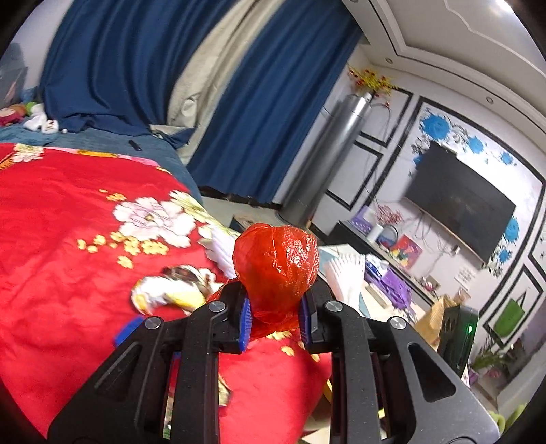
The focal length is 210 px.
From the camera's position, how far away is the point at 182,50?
1.063 meters

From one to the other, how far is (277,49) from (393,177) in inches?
72.04

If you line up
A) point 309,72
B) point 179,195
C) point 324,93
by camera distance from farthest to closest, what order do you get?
point 324,93
point 309,72
point 179,195

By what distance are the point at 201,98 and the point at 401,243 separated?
7.725ft

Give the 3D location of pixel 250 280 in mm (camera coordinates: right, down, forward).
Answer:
(-10, 27, 87)

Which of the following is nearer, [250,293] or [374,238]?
[250,293]

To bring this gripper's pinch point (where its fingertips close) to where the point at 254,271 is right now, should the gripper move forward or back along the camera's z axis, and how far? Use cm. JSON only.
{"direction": "back", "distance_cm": 4.5}

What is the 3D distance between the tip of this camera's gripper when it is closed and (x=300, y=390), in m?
0.212

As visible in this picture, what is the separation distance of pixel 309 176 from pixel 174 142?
1.573 metres

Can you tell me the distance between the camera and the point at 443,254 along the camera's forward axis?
1.625 m

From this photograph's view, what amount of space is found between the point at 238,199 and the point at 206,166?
0.621 m

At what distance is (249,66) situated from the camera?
1.471 metres

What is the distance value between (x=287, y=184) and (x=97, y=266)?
8.253 ft

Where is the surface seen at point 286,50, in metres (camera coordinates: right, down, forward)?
(0.126, -1.571, 1.511)

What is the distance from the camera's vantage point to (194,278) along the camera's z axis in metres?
0.261

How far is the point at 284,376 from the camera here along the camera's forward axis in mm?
216

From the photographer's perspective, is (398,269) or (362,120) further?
(362,120)

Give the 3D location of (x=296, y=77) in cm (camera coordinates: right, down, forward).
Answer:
(23.8, -140.4, 177.0)

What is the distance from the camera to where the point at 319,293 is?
8.8cm

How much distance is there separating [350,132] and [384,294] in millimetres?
1917

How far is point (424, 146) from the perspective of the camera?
185.3cm

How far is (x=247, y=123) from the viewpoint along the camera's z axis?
5.942ft

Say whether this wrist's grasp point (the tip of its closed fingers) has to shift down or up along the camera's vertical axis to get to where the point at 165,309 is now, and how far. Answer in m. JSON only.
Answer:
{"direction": "down", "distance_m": 0.084}

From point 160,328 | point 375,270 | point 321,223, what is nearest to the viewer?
point 160,328

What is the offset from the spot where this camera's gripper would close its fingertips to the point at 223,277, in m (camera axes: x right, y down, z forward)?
(-0.082, 0.065, 0.204)

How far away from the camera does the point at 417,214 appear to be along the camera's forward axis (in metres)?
1.878
